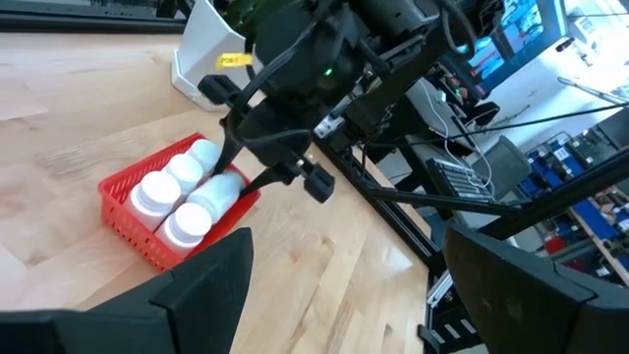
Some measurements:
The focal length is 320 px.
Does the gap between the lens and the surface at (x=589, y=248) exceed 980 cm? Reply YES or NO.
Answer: NO
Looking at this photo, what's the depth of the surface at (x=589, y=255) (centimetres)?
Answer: 415 cm
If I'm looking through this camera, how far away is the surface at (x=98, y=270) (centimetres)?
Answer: 29 cm
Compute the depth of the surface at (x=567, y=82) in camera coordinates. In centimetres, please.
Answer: 453 cm
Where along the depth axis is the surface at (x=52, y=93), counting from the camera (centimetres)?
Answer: 36 cm
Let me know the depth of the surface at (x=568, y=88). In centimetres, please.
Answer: 456 cm
